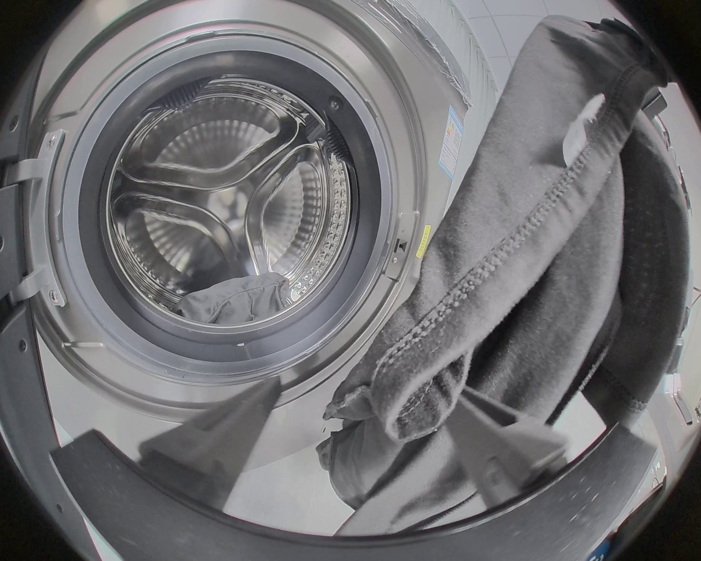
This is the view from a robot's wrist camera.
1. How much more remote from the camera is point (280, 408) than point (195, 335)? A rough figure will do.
2 inches.
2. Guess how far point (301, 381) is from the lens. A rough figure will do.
About 10 inches.
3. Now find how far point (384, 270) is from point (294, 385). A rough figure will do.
Straight line: 8 inches.
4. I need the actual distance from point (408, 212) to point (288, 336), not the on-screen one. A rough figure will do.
Looks like 9 inches.
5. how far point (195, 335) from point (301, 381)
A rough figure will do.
Estimated: 6 inches.
